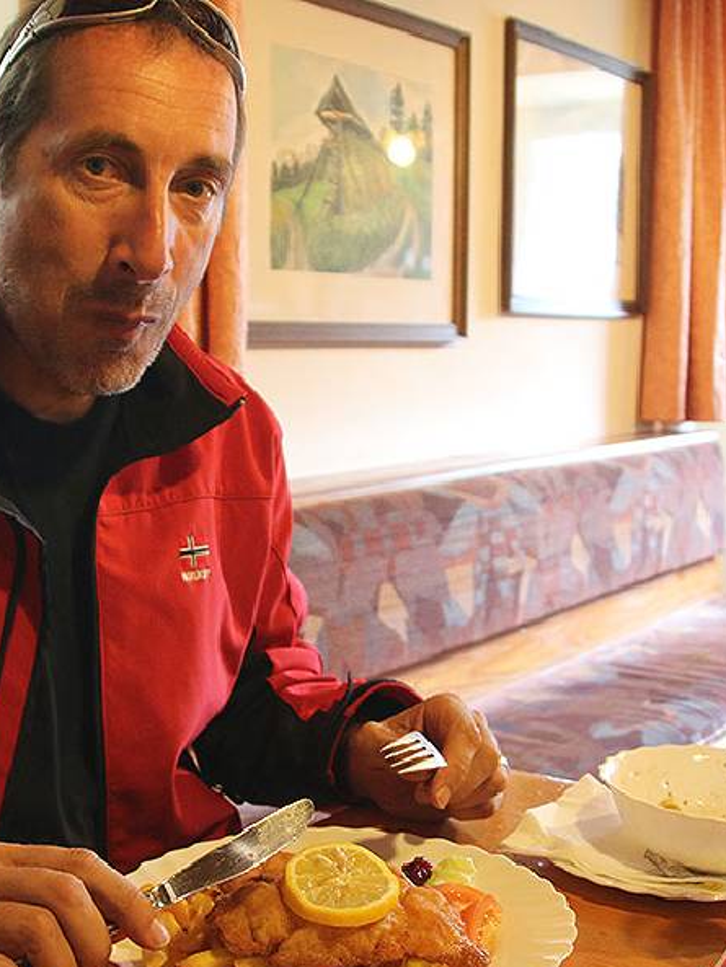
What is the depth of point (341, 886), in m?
0.945
